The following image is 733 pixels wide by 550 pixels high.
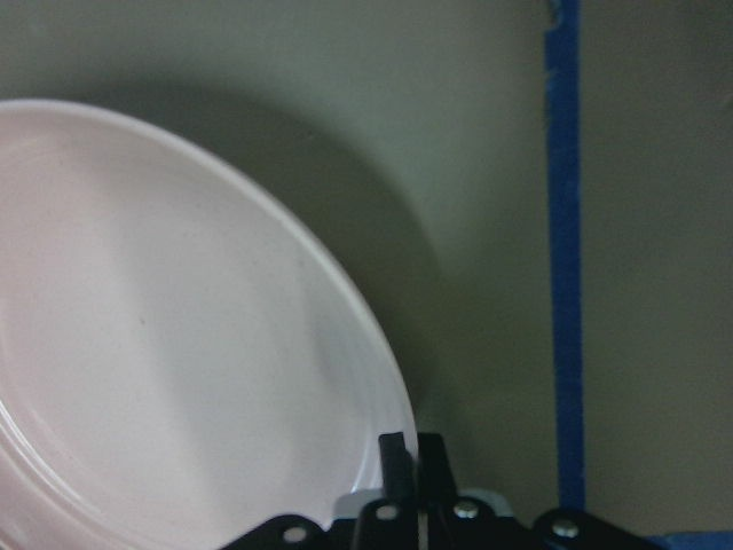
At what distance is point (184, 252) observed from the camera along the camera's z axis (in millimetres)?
166

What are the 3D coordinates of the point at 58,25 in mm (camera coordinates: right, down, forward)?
(-99, -80, 169)

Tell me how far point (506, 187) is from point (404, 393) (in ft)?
0.244

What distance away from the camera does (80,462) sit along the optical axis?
0.201 meters

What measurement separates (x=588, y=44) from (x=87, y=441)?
0.218 meters

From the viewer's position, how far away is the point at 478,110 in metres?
0.167

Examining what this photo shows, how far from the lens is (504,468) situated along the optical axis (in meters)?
0.207

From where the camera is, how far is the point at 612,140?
0.167 m

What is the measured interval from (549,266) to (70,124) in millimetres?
153

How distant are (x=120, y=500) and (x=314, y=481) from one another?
0.082 m

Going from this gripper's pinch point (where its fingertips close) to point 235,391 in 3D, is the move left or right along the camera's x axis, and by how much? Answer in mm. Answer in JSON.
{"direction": "left", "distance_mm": 58}

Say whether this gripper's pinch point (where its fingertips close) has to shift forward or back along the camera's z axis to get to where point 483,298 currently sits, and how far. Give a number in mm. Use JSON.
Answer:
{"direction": "forward", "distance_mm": 26}

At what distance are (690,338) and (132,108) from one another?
20.5 cm

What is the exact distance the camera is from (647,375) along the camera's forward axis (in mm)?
190

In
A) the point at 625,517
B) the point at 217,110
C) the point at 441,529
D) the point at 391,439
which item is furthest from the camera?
the point at 625,517

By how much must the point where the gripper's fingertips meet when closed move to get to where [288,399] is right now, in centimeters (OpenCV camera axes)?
(-4.0, -1.7, 1.7)

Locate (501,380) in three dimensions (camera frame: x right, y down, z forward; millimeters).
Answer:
(48, 38, 195)

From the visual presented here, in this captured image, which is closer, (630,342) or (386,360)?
(386,360)

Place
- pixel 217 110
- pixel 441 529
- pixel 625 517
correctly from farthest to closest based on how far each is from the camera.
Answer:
pixel 625 517 → pixel 217 110 → pixel 441 529

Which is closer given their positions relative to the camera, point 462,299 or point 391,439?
point 391,439

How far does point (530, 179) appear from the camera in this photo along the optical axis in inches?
6.80

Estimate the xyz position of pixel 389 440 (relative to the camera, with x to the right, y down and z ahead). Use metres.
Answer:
(0.006, 0.047, 0.152)

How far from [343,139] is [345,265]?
4.3 centimetres

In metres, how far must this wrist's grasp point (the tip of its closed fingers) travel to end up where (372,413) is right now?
0.020

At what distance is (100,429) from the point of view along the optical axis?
0.637 ft

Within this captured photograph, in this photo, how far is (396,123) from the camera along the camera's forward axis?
0.558 feet

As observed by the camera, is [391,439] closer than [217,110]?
Yes
